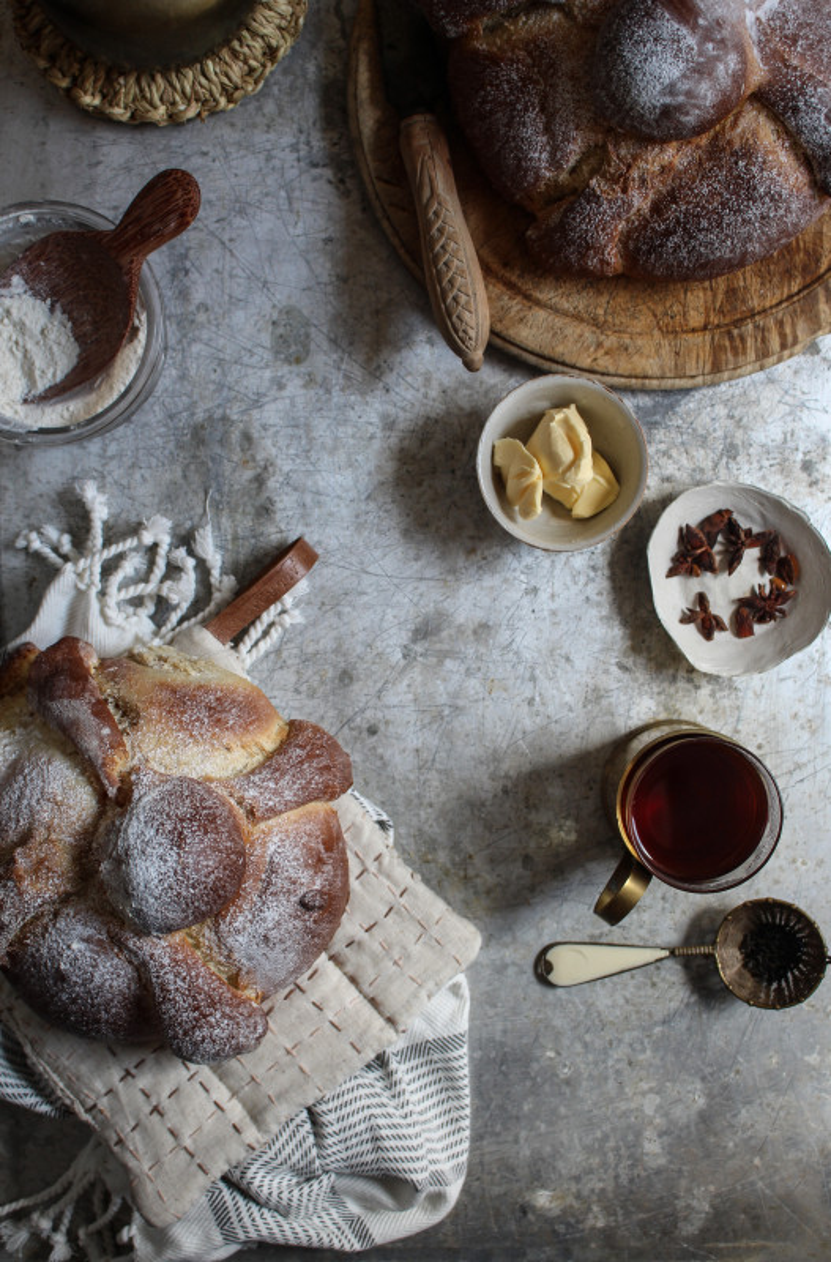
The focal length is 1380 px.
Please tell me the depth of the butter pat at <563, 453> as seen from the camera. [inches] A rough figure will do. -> 27 in
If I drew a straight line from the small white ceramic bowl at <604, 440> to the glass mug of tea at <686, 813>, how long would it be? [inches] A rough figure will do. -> 8 in
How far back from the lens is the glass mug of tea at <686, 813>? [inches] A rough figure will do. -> 28 in
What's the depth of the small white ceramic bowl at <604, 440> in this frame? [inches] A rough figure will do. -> 28 in
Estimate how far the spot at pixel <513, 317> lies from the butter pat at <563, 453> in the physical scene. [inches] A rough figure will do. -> 3 in
